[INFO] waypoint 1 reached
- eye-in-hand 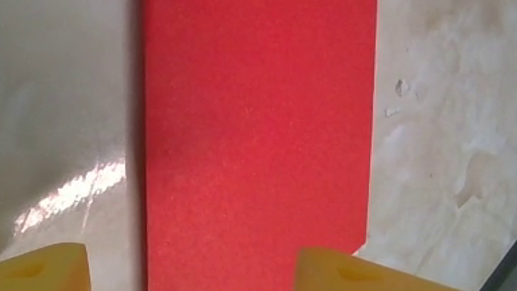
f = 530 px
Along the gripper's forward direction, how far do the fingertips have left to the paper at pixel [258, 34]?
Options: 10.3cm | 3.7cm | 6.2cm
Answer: 6.2cm
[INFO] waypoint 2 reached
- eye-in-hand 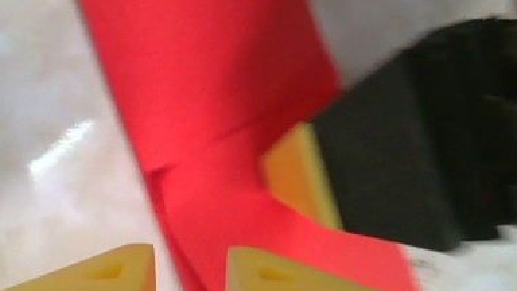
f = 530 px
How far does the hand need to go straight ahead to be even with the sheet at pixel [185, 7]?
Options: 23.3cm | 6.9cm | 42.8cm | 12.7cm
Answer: 12.7cm
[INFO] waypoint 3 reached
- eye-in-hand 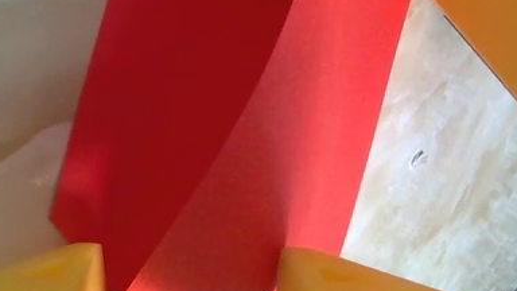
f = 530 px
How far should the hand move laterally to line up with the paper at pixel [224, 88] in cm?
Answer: 0.5cm to the right
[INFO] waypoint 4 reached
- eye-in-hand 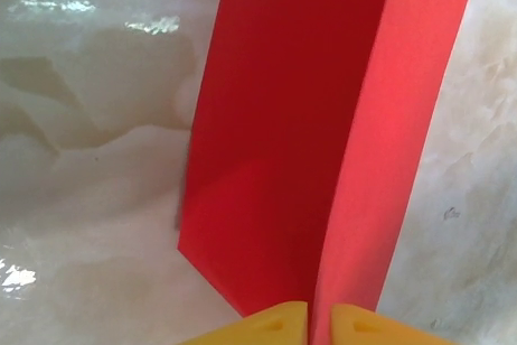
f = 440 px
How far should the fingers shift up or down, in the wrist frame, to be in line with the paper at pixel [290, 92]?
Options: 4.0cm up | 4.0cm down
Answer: 4.0cm up
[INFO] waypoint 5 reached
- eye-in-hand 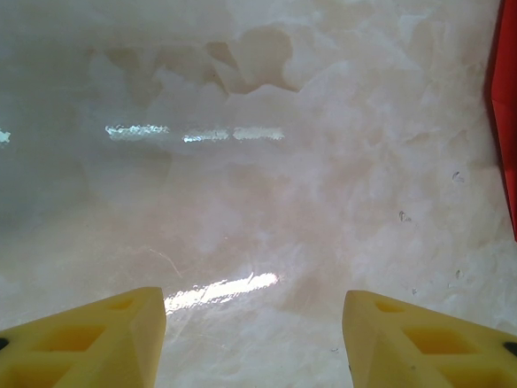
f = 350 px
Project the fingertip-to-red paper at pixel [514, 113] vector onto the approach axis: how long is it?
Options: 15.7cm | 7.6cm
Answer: 15.7cm
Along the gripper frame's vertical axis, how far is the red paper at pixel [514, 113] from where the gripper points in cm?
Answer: 1.0cm up
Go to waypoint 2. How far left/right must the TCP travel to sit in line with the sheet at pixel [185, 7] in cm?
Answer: 0.3cm to the left
